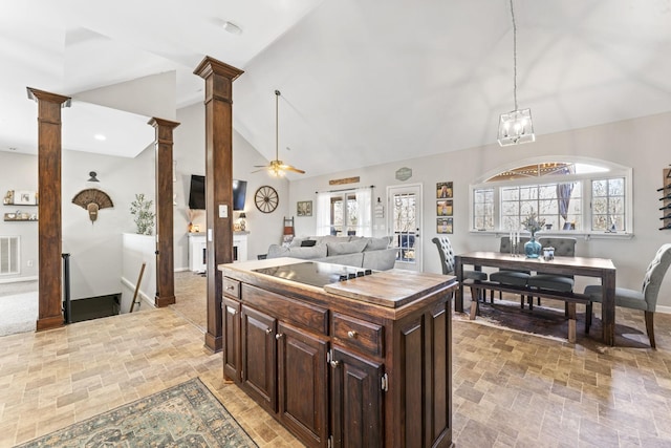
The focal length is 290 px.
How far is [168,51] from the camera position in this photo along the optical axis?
290 cm

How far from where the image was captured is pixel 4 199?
18.6 ft

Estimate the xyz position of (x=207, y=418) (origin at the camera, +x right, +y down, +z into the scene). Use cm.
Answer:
(-84, 126, 191)

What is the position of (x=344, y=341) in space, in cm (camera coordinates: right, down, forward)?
(4, 55, 138)

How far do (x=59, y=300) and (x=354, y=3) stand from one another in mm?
5116

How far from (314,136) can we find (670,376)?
6.56 m

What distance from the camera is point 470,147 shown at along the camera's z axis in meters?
5.65

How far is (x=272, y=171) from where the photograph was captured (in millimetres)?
5418

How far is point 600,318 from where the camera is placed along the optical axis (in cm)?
368

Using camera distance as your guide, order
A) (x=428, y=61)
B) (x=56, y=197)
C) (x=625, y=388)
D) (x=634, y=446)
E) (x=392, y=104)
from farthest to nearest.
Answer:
1. (x=392, y=104)
2. (x=428, y=61)
3. (x=56, y=197)
4. (x=625, y=388)
5. (x=634, y=446)

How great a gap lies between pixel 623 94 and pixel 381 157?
408 centimetres

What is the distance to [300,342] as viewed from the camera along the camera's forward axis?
1.60 meters

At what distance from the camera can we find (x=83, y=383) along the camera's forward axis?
91.8 inches

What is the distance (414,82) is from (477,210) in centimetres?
266

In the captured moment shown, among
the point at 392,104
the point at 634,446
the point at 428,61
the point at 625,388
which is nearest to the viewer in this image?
the point at 634,446

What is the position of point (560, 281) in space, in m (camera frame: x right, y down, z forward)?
(2.59, 0.66, 3.37)

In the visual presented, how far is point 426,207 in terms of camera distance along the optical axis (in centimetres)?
631

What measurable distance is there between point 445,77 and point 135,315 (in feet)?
18.3

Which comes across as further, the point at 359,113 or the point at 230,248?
the point at 359,113

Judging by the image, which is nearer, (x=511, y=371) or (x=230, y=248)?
(x=511, y=371)

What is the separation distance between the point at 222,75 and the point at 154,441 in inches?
120

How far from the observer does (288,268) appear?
217cm
